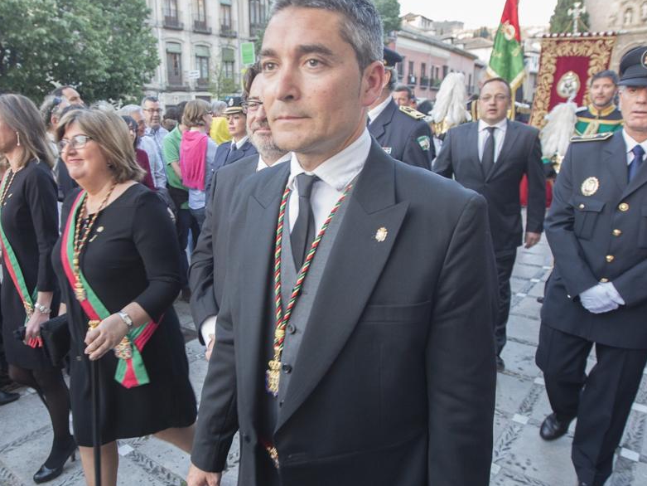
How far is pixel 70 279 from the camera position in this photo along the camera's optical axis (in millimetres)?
2337

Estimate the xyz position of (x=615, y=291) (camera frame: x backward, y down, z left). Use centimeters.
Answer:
(-272, 24, -142)

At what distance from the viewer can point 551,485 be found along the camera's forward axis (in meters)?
3.12

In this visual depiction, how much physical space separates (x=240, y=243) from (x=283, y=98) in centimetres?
48

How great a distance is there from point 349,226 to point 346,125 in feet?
0.93

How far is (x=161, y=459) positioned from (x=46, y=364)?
3.24ft

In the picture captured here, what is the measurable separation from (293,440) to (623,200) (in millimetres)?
2347

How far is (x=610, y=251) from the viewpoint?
286cm

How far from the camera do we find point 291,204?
1544mm

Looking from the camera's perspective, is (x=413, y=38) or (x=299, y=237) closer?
(x=299, y=237)

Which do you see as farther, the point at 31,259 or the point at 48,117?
the point at 48,117

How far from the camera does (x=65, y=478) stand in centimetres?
293

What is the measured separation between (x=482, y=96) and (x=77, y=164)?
10.9ft

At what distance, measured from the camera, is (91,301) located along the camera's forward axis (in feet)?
7.61

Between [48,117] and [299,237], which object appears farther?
[48,117]

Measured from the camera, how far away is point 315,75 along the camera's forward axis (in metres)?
1.33

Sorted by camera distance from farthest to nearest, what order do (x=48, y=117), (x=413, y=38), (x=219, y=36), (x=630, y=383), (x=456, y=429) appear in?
(x=413, y=38) → (x=219, y=36) → (x=48, y=117) → (x=630, y=383) → (x=456, y=429)

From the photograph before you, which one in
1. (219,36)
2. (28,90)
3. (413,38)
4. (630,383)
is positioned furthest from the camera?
(413,38)

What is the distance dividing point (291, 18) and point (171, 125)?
26.9ft

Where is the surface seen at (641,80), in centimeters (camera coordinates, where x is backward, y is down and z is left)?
(-280, -81, -156)

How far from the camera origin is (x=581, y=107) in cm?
1111

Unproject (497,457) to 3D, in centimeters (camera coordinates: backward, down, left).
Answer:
(-333, 136, -107)

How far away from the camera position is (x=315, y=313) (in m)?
1.27
